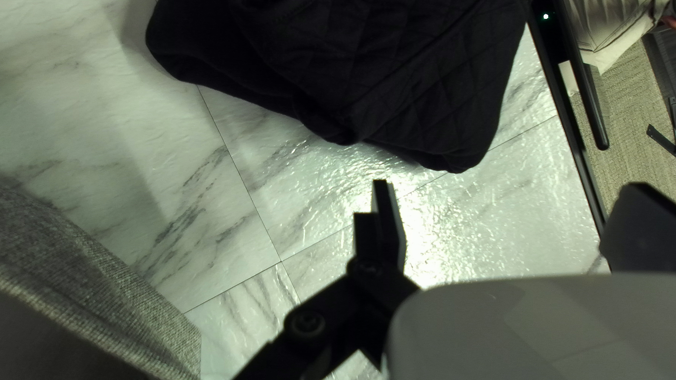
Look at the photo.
estimated depth of the spot at pixel (170,299): 25.6 centimetres.
camera-to-spot at pixel (498,330) distance: 6.7 centimetres.
farthest of the spot at pixel (529,340) and the spot at pixel (244,299): The spot at pixel (244,299).
